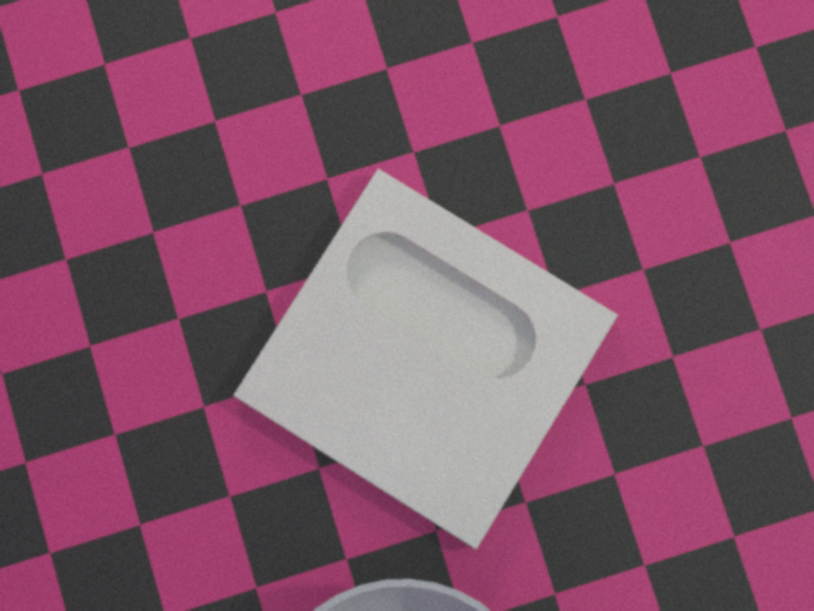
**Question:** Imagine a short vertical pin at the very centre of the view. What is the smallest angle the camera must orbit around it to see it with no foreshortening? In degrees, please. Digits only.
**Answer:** 84

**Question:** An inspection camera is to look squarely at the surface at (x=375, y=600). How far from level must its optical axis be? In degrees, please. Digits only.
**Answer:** 29

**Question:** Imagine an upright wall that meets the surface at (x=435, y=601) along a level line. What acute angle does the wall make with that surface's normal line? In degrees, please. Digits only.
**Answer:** 62

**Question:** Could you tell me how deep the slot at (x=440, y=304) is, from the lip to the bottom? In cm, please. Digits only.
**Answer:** 0.9

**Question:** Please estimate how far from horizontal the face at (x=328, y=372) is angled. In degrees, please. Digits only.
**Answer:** 0

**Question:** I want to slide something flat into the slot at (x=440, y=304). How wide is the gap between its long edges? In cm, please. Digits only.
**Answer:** 3.7

